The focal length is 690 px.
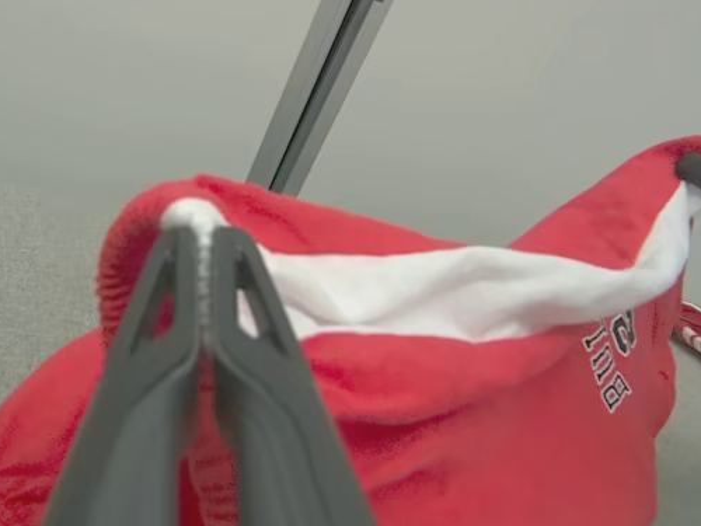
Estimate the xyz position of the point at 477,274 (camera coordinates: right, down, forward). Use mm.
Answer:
(26, 2, 153)

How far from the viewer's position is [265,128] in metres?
0.680

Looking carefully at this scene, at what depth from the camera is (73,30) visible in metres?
0.556

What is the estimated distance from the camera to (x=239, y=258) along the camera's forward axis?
0.305 feet

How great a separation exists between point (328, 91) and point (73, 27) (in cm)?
25.7

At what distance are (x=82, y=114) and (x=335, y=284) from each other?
0.553m

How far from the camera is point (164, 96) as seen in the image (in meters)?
0.621

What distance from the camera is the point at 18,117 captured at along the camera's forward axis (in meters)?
0.584

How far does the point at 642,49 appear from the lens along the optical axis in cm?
77.7

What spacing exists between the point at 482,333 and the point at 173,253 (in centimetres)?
8.6

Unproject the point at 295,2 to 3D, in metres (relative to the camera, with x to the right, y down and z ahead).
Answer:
(-0.050, -0.237, 0.613)

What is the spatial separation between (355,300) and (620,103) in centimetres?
76.2

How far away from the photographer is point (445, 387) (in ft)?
0.472

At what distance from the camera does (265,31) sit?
2.031ft

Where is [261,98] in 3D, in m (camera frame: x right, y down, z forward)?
(-0.086, -0.159, 0.659)

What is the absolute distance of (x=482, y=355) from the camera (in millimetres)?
156

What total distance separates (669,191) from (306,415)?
263 mm
